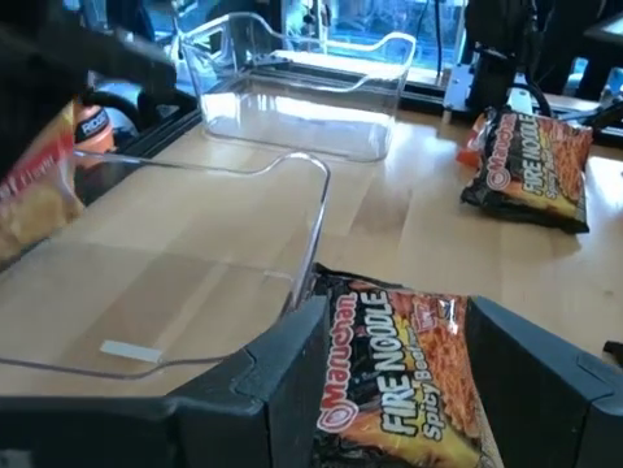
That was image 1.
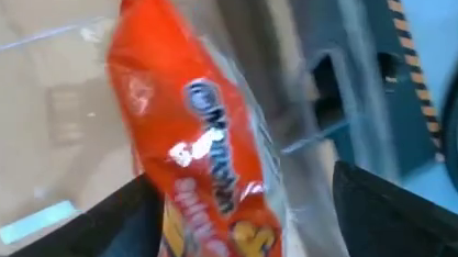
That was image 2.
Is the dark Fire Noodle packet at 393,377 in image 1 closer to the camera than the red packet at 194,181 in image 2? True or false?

False

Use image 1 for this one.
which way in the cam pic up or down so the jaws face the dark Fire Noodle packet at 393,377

Down

